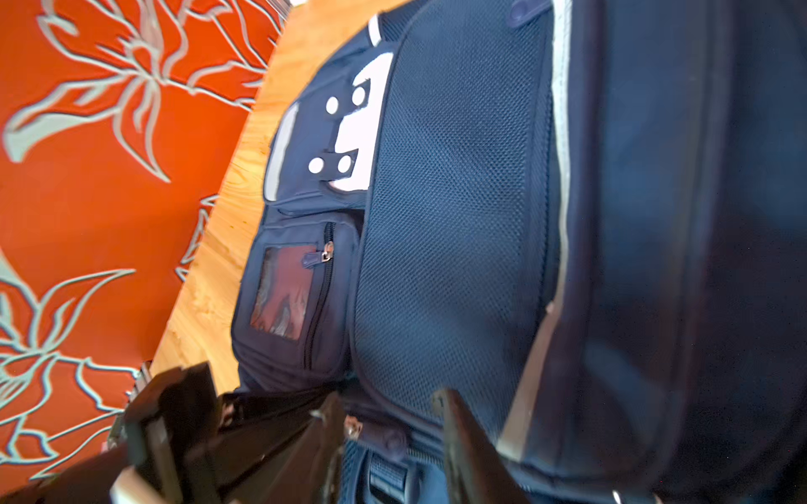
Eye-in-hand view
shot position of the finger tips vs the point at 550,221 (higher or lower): lower
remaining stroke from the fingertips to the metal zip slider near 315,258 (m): 0.15
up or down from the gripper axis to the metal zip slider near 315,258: down
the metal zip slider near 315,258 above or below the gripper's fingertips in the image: above
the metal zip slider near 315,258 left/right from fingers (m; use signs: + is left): 0.06
